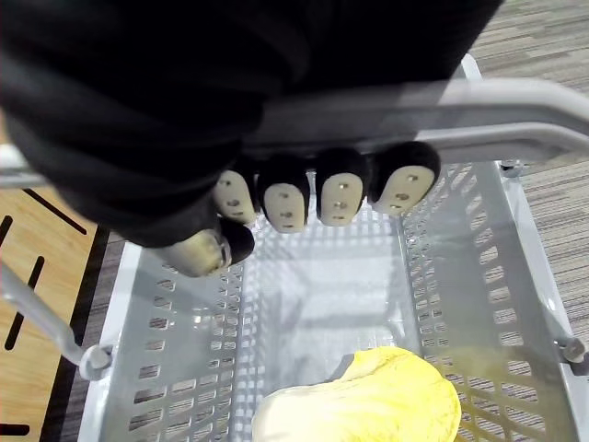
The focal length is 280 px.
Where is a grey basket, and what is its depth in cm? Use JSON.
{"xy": [167, 384], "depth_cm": 20.6}
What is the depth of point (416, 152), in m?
0.078
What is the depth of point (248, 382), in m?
0.315
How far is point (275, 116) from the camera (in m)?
0.073
